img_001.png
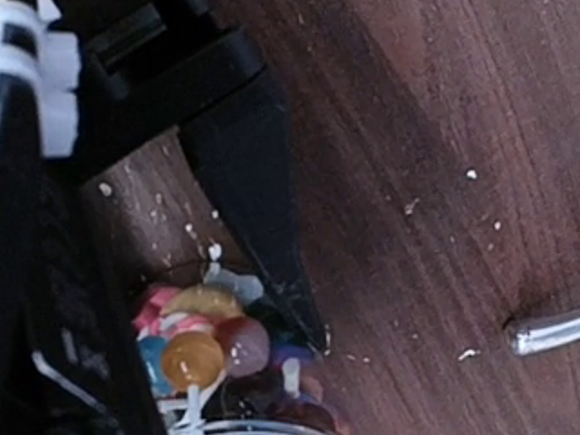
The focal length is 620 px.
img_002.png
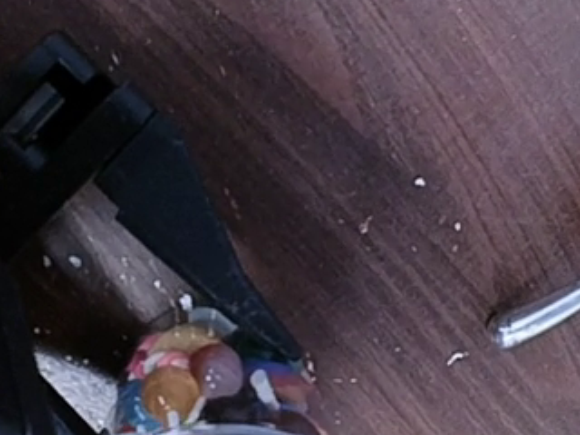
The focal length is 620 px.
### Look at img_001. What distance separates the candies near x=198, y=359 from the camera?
roughly 0.135 m

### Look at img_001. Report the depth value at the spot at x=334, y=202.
roughly 0.200 m

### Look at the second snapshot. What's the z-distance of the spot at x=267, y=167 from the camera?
roughly 0.205 m

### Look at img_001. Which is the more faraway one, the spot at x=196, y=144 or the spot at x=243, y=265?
the spot at x=243, y=265

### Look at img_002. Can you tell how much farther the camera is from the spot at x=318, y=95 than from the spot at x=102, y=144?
roughly 0.087 m

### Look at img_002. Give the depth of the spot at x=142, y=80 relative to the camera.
roughly 0.196 m

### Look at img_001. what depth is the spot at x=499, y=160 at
roughly 0.207 m

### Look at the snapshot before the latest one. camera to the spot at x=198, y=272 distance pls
roughly 0.196 m

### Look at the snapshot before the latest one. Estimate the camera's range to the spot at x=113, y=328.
roughly 0.057 m

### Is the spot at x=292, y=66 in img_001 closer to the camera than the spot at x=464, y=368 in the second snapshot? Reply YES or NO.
YES

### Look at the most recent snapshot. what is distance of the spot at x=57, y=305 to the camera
roughly 0.198 m

